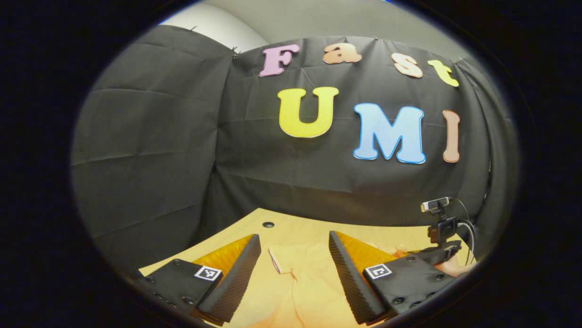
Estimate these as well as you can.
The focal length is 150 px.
Which is further into the scene, the spot at x=325, y=126 or the spot at x=258, y=141?
That's the spot at x=258, y=141.

For this photo, is the spot at x=261, y=144 or the spot at x=409, y=159 closer to the camera?
Going with the spot at x=409, y=159.

How far away does the spot at x=215, y=239 sit from the point where this was shot?
Depth: 47.2 centimeters.

Tell me which of the spot at x=283, y=204 and the spot at x=215, y=154 sits nearer to the lens.
The spot at x=283, y=204 is nearer the lens.

Checking: how far is the spot at x=215, y=154 from the spot at x=409, y=159?
126.3 centimeters or so.

